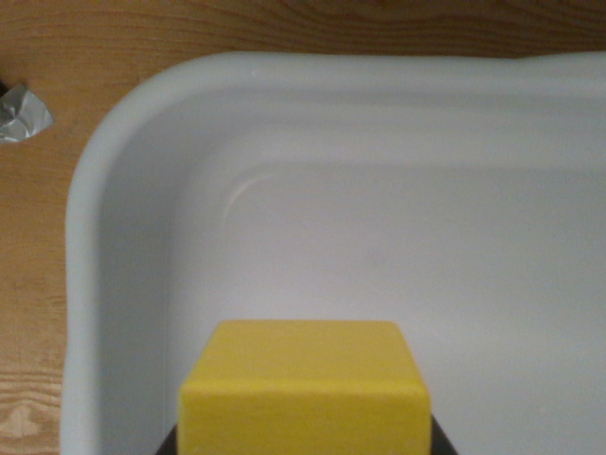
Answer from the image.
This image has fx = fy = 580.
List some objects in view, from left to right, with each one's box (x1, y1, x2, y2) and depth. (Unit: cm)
- silver foil wrapper: [0, 85, 53, 143]; 41.4 cm
- white plastic bin: [61, 54, 606, 455]; 40.2 cm

